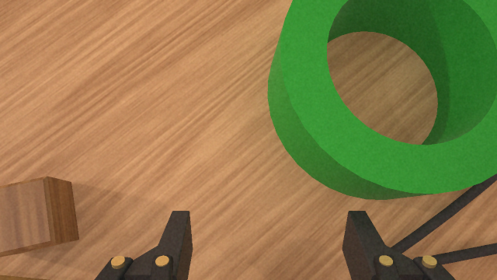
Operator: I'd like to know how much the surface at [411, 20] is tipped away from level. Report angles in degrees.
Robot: 90
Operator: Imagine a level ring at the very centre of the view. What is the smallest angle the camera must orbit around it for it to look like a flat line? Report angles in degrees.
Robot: 77
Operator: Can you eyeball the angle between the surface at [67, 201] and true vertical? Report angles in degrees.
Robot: 0
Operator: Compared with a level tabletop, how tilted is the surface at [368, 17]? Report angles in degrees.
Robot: 90
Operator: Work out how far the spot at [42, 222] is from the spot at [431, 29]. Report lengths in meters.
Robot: 0.205
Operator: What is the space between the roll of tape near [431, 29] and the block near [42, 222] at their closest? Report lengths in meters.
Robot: 0.106
